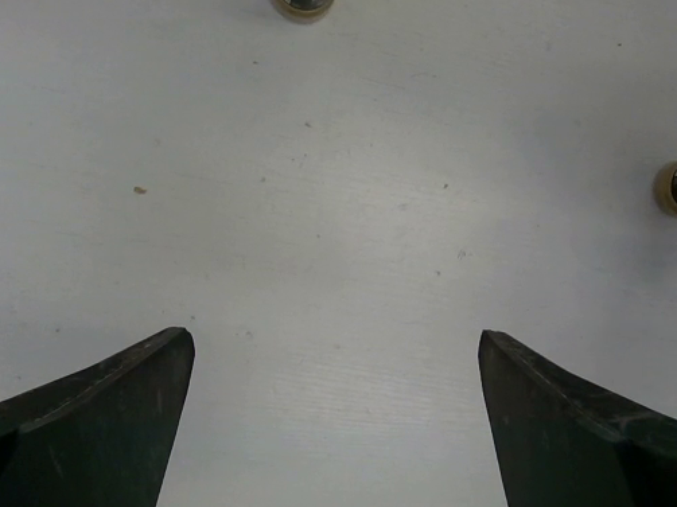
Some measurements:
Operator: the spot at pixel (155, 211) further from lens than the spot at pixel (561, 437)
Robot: yes
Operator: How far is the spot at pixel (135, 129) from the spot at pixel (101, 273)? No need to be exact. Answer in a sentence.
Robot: The estimated distance from the spot at pixel (101, 273) to the spot at pixel (135, 129) is 0.09 m.
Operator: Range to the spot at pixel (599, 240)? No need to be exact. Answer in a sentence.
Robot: The depth of the spot at pixel (599, 240) is 0.36 m.
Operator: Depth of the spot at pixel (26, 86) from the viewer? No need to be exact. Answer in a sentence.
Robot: Measured from the camera, the spot at pixel (26, 86) is 0.30 m away.
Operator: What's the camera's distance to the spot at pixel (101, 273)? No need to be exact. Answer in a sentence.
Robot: Seen from the camera, the spot at pixel (101, 273) lies at a depth of 0.31 m.
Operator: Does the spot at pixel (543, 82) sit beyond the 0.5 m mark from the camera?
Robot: no
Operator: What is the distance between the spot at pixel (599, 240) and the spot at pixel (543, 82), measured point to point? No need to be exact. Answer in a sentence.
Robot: The distance separating the spot at pixel (599, 240) and the spot at pixel (543, 82) is roughly 0.11 m.
